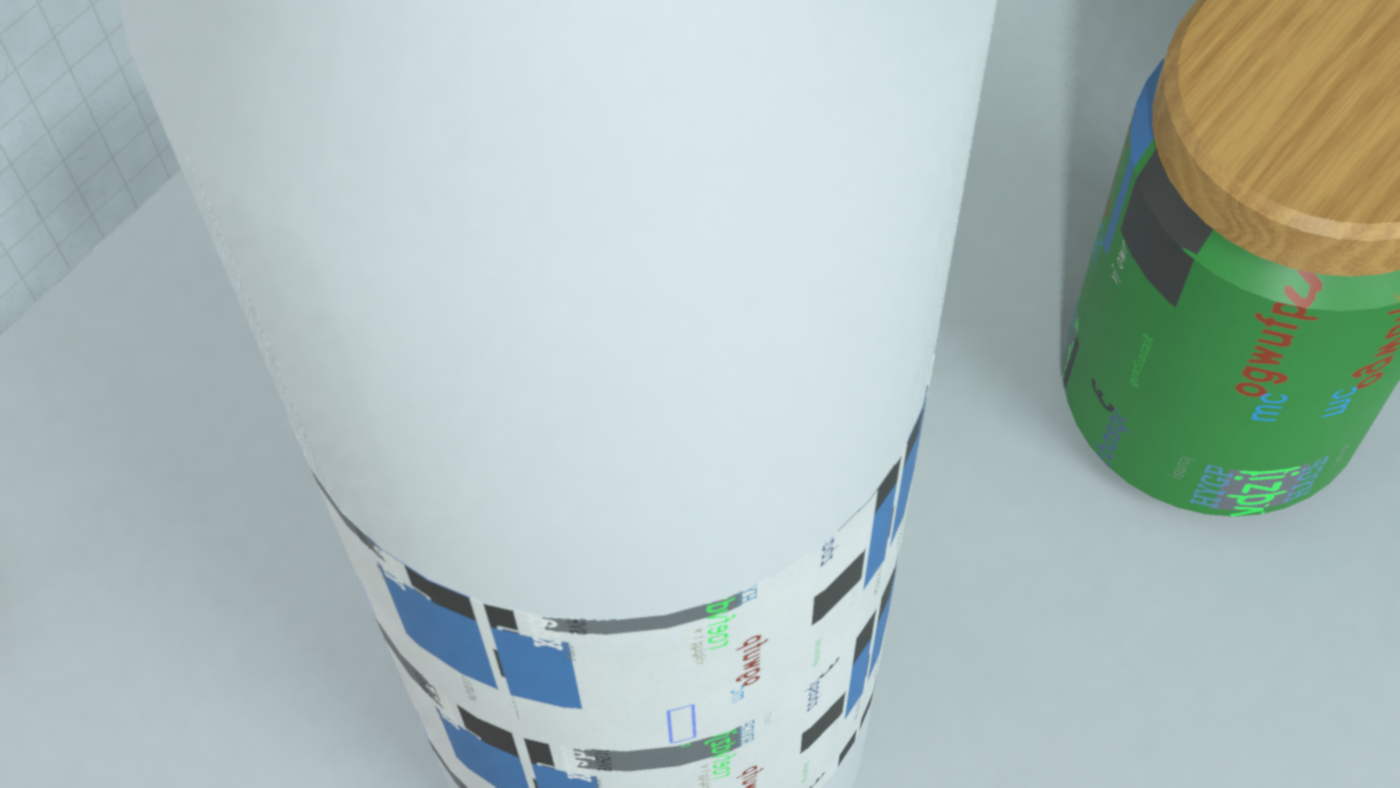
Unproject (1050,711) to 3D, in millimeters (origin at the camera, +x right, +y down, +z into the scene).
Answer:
(71, 64, 396)

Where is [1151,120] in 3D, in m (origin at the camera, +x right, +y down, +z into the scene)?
(0.081, -0.049, 0.352)

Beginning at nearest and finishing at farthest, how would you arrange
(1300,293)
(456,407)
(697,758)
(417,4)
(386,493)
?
(417,4) < (456,407) < (386,493) < (697,758) < (1300,293)

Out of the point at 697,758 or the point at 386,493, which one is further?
the point at 697,758

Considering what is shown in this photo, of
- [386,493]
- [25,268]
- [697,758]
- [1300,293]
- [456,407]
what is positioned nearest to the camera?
[456,407]

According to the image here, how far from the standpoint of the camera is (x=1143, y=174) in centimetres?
34.9

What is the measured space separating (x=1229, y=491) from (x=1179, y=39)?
10.4cm

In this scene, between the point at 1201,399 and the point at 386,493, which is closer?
the point at 386,493

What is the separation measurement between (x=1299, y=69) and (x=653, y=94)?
0.672ft

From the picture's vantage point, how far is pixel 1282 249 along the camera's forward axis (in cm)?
32.9

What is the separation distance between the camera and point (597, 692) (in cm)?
26.4

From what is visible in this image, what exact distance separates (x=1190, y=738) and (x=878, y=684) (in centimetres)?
6.3

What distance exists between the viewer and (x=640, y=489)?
0.688 ft

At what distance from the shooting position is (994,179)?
458 mm

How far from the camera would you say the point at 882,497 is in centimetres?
25.5

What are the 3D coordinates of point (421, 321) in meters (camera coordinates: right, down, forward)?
(-0.026, -0.007, 0.181)

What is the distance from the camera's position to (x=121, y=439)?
429 mm

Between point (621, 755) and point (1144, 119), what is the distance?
153 mm

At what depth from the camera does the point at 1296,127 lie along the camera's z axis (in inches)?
12.98

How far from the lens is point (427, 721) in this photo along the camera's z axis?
0.324m

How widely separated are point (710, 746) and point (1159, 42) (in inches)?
10.13

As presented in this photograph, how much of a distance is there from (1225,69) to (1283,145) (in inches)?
0.70
